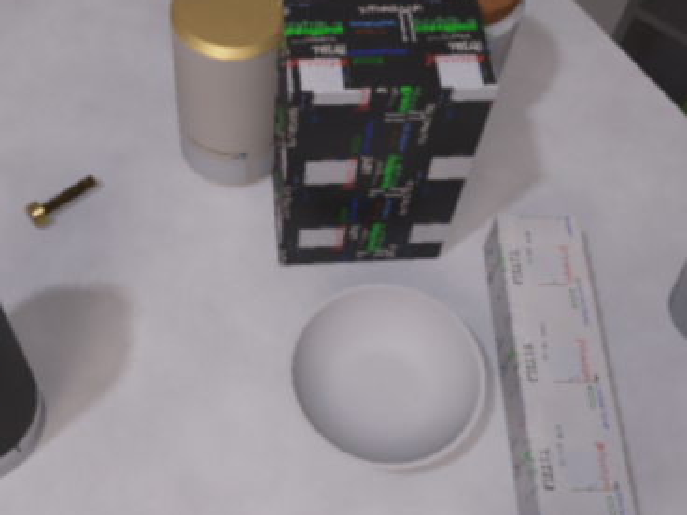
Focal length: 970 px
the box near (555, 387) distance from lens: 51 centimetres
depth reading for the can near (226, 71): 50 centimetres
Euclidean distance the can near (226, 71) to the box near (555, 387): 23 centimetres
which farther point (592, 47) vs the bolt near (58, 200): point (592, 47)
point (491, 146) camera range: 63 centimetres
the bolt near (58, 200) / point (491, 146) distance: 27 centimetres
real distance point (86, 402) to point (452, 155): 23 centimetres
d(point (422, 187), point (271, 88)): 10 centimetres
